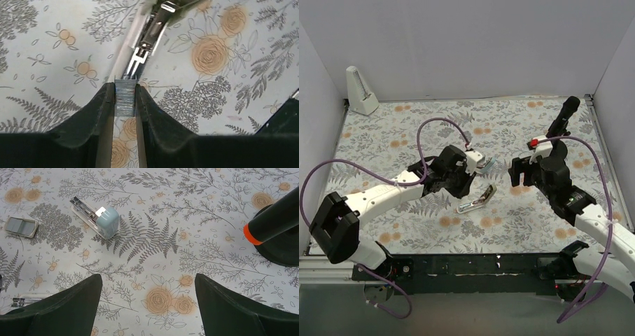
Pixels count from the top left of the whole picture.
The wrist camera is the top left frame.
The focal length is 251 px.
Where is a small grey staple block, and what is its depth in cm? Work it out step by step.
Pixel: (124, 101)
Opposite edges: (125, 79), (125, 116)
Apparent span = 116 - 79 = 37 px
True span ≈ 2.2 cm
Depth = focal length · true span / apparent span = 251 · 2.2 / 37 = 14.9 cm
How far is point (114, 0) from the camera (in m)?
0.232
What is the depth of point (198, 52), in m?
0.253
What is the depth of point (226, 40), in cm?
25.5
